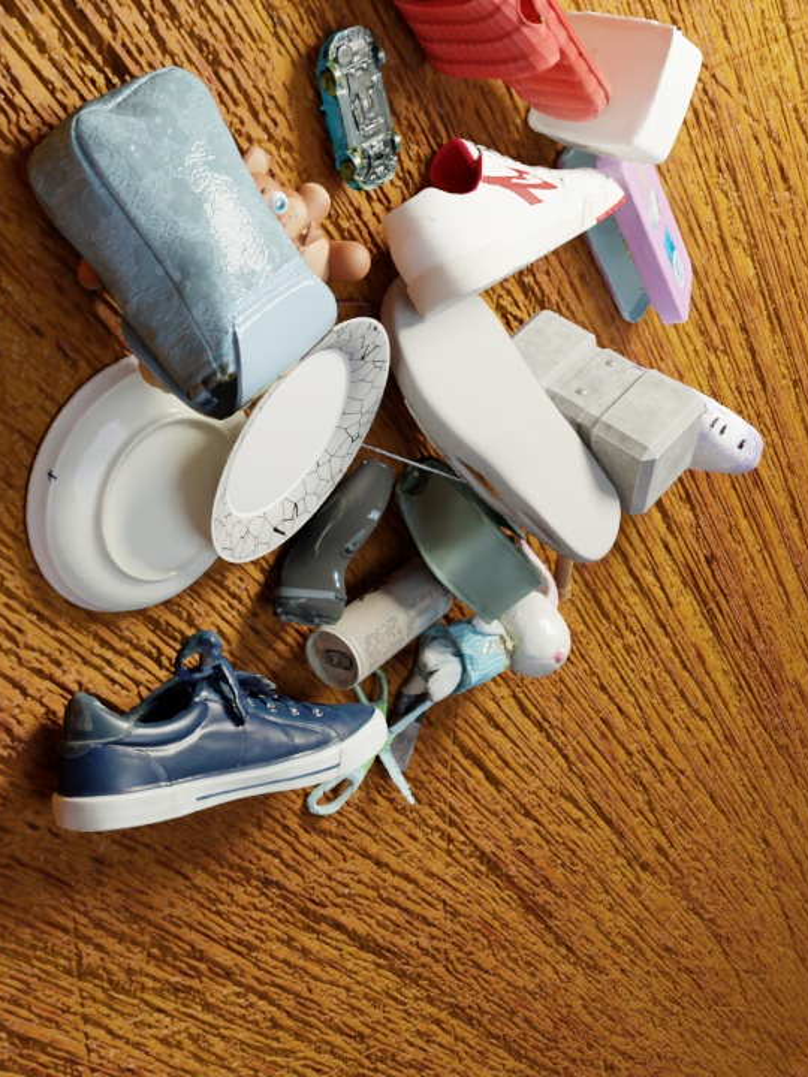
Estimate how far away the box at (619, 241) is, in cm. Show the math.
Edges: (600, 155), (669, 325)
Real span parallel to the image plane ≈ 15.7 cm
Apparent span = √((669 - 600)² + (325 - 155)²) = 183 px
Focal length ≈ 1370 px
Distance = focal length · real span / apparent span = 1370 · 15.7 / 183 = 117.5 cm
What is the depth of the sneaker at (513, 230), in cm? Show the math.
Edges: (408, 296), (614, 180)
Real span parallel to the image plane ≈ 17.4 cm
Apparent span = √((614 - 408)² + (296 - 180)²) = 236 px
Distance = focal length · real span / apparent span = 1370 · 17.4 / 236 = 101.0 cm
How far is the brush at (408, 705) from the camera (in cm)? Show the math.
Edges: (426, 630), (402, 773)
Real span parallel to the image plane ≈ 12.8 cm
Apparent span = √((426 - 402)² + (773 - 630)²) = 145 px
Distance = focal length · real span / apparent span = 1370 · 12.8 / 145 = 120.9 cm
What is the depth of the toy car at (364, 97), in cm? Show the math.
Edges: (342, 29), (373, 189)
Real span parallel to the image plane ≈ 10.9 cm
Apparent span = √((373 - 342)² + (189 - 29)²) = 163 px
Distance = focal length · real span / apparent span = 1370 · 10.9 / 163 = 91.6 cm
